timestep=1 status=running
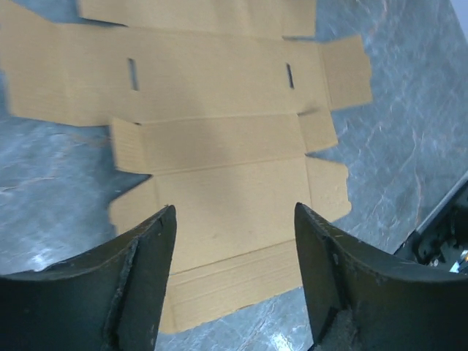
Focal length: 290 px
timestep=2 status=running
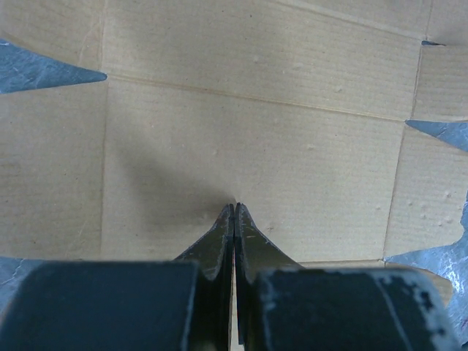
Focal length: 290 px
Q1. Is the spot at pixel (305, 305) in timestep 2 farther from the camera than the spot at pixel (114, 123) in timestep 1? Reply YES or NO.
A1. NO

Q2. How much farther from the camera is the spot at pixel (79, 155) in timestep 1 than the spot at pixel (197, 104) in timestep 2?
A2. 9.5 cm

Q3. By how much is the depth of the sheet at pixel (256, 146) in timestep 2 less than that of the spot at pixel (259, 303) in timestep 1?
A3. 14.0 cm

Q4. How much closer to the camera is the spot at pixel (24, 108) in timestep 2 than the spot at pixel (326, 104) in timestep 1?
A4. 23.5 cm

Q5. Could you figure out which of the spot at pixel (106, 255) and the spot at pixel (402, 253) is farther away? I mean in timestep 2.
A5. the spot at pixel (402, 253)

